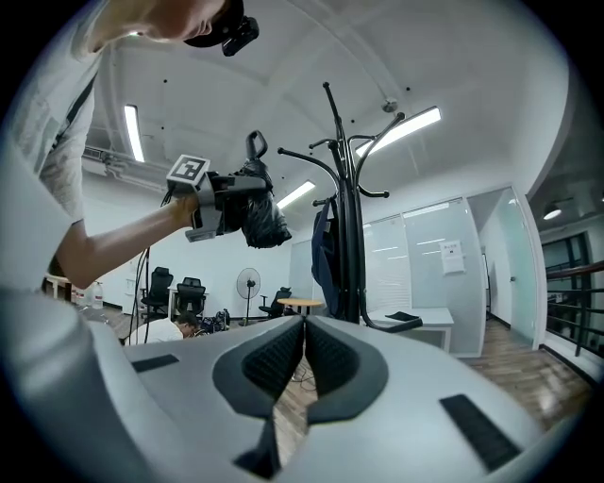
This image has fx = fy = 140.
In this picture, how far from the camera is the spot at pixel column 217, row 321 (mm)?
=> 2354 mm.
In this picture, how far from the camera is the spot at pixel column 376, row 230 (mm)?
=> 2724 mm.
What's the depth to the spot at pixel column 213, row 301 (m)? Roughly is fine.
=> 3.20 m.
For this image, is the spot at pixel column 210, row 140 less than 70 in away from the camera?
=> Nope.
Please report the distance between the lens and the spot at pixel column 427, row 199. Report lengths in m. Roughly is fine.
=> 2.04 m.
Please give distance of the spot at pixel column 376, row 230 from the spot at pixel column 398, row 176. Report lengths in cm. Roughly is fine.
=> 128 cm.
